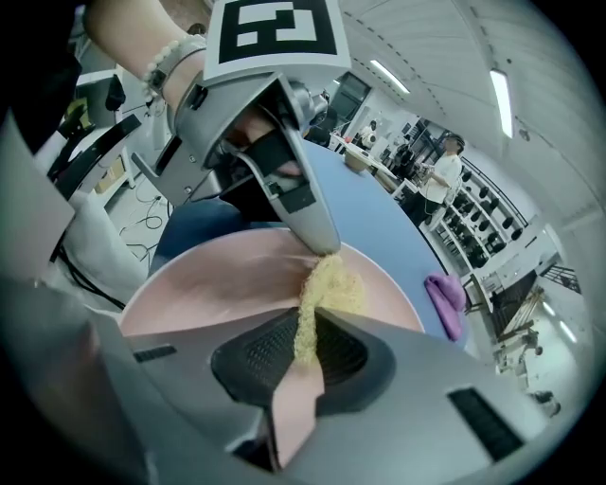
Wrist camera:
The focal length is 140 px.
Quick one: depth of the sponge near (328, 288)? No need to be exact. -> 0.12m
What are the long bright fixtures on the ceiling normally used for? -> Lighting the room
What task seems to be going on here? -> Handling a yellow, spongy item over a pink dish
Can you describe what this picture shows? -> A fisheye view from a gripper shows a soft yellow item between its jaws over a pink dish on a blue table, with another handheld device bearing a black-and-white marker nearby and a person standing in the room behind.
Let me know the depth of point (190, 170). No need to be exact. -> 0.07m
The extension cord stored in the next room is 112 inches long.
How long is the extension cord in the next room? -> 112 inches
